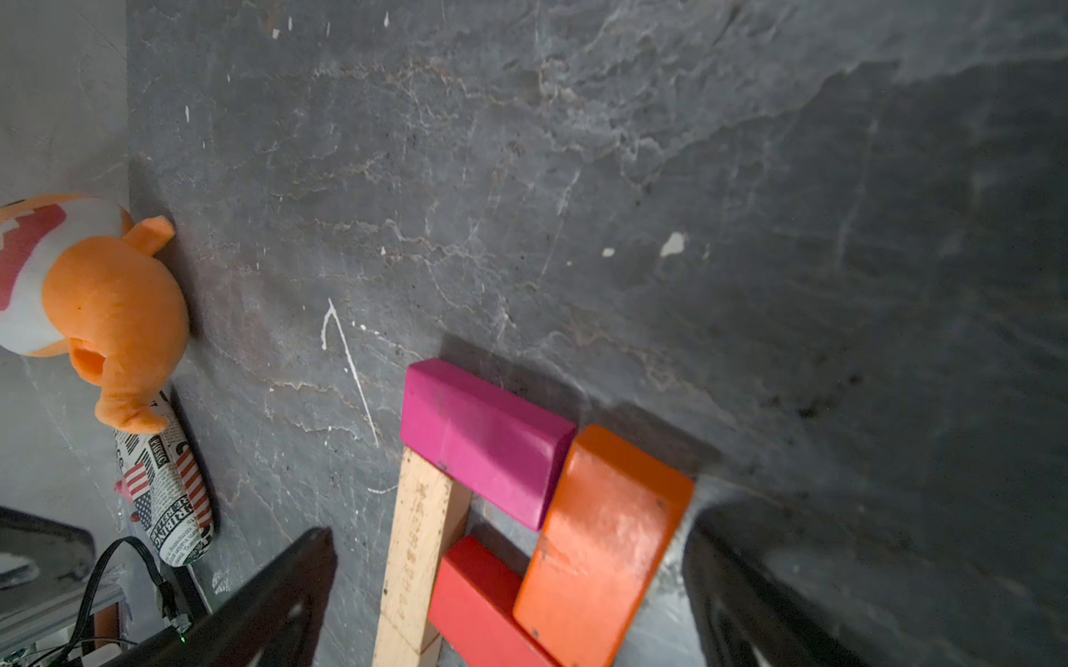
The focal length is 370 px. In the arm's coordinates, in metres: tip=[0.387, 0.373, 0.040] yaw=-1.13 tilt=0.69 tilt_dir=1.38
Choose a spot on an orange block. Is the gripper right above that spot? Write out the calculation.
Orange block: at (601, 542)
Going straight down, the gripper lands at: (539, 525)
Gap right in the picture ≈ 0.018 m
Gap up in the picture ≈ 0.001 m
Picture right, in the arm's axes = (cos(yaw), sin(yaw)) = (cos(-1.13), sin(-1.13)) = (0.427, -0.904)
Picture up, in the arm's axes = (-sin(yaw), cos(yaw)) = (0.904, 0.427)
Move = gap right × picture right + gap up × picture up = 0.018 × (0.427, -0.904) + 0.001 × (0.904, 0.427) = (0.009, -0.016) m
New position = tip + move = (0.387, 0.373) + (0.009, -0.016) = (0.396, 0.357) m
Length of the move = √(0.009² + (-0.016)²) = 0.018 m
Lined up (within 0.02 m)? 0.018 < 0.02, so yes
